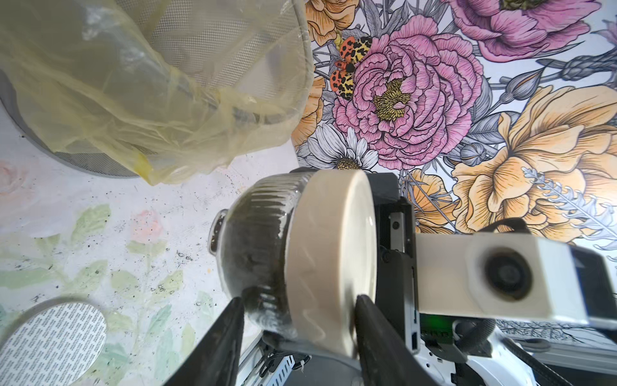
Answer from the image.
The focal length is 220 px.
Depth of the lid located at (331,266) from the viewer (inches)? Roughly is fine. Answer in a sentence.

It's 3 inches away.

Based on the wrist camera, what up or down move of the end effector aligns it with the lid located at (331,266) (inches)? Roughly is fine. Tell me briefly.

1 inch up in the tool frame.

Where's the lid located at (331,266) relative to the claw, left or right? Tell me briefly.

Looks like right.

